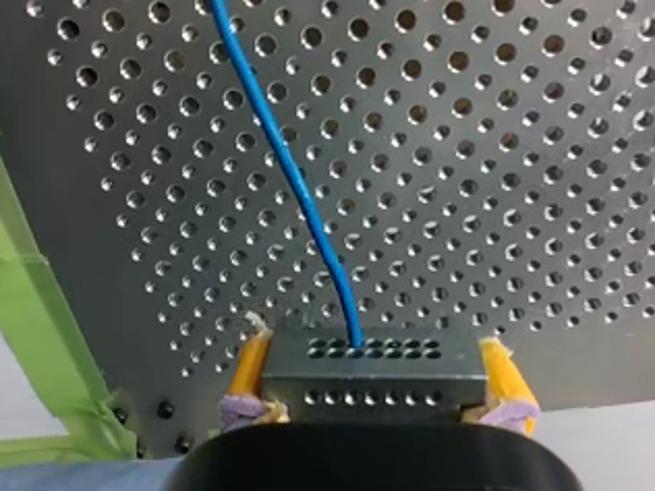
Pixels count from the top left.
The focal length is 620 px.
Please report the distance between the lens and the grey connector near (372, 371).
about 11.2 centimeters
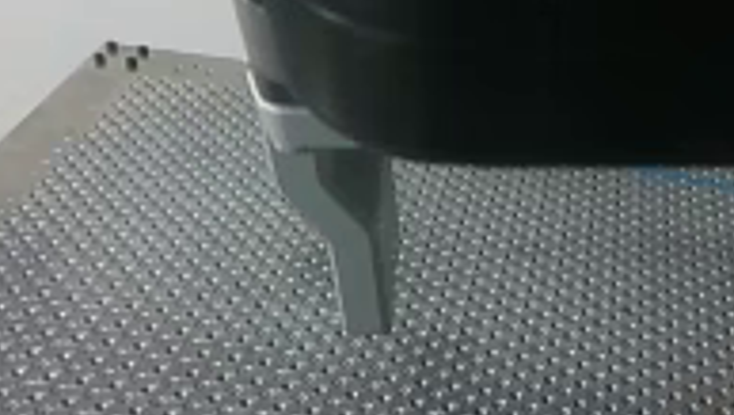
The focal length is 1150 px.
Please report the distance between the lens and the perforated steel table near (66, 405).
about 70.0 centimeters
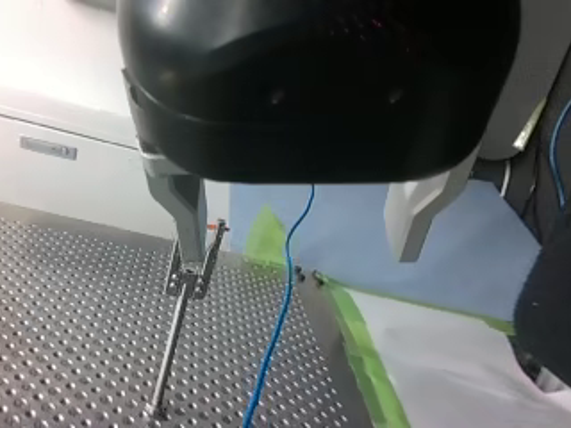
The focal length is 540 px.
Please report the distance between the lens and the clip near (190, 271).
about 40.4 centimeters
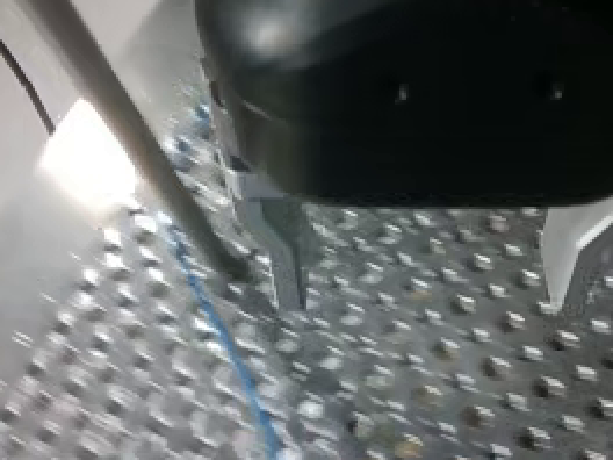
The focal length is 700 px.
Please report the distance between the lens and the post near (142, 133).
about 22.8 centimeters
